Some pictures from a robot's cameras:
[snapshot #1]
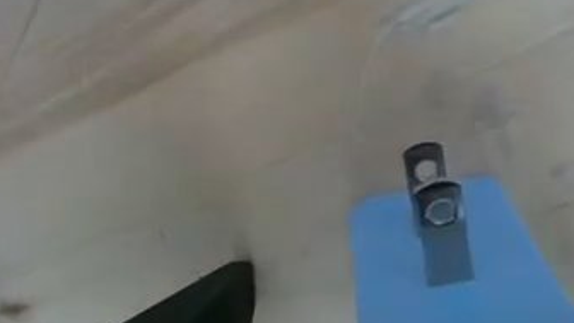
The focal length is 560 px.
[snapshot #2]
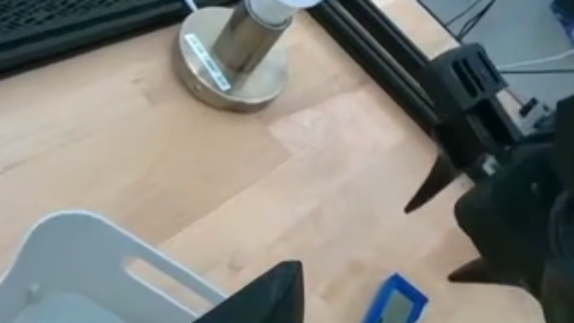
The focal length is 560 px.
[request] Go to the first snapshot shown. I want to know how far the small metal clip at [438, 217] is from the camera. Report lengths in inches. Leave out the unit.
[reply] 3.4
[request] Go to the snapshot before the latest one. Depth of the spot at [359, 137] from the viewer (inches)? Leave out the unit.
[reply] 4.2
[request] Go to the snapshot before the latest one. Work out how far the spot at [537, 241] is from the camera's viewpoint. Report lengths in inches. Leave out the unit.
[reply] 4.5
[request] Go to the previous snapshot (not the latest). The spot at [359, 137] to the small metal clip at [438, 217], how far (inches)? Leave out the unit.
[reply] 1.1
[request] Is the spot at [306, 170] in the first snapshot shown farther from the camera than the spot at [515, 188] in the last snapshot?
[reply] No.
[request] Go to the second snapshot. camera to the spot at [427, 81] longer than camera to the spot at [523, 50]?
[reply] No.
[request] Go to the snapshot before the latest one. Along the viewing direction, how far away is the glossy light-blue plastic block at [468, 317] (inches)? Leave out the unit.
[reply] 3.0
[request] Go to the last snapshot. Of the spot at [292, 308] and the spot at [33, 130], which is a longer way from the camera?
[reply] spot at [33, 130]
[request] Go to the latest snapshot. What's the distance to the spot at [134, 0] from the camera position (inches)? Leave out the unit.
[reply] 18.9
